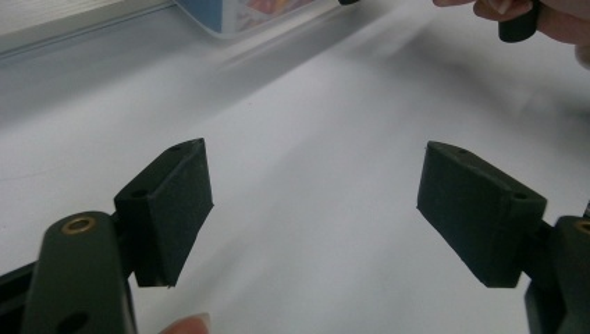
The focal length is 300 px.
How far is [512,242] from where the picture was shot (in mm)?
75

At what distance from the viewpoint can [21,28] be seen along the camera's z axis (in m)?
0.165

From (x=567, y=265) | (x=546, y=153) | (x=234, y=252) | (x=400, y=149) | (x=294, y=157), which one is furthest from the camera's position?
(x=546, y=153)

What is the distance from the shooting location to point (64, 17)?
0.573 ft

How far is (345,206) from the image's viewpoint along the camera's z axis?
173 mm

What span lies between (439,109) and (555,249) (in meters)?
0.187

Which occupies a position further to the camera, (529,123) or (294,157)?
(529,123)

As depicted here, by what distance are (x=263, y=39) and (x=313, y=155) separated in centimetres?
10.4

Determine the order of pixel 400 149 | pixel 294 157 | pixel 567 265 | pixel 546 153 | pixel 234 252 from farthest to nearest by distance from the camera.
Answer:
pixel 546 153 → pixel 400 149 → pixel 294 157 → pixel 234 252 → pixel 567 265

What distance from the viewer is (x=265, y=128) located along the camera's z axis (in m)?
0.187

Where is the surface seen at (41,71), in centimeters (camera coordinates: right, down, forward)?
(-14.4, -5.4, 17.0)

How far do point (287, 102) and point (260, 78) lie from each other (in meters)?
0.026

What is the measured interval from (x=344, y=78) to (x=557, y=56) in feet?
0.874

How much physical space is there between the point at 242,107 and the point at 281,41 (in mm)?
74

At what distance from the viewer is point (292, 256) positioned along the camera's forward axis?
0.497 ft

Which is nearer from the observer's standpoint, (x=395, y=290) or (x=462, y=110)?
(x=395, y=290)

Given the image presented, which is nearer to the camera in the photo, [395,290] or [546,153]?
[395,290]

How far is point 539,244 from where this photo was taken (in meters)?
0.071

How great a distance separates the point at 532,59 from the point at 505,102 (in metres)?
0.092

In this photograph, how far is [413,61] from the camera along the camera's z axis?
25.4cm

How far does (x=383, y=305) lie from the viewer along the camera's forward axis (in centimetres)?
15.0

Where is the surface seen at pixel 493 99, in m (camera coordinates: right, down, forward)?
(0.171, -0.057, 0.256)

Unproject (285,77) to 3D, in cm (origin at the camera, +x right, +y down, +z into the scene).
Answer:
(-0.5, -6.3, 21.2)
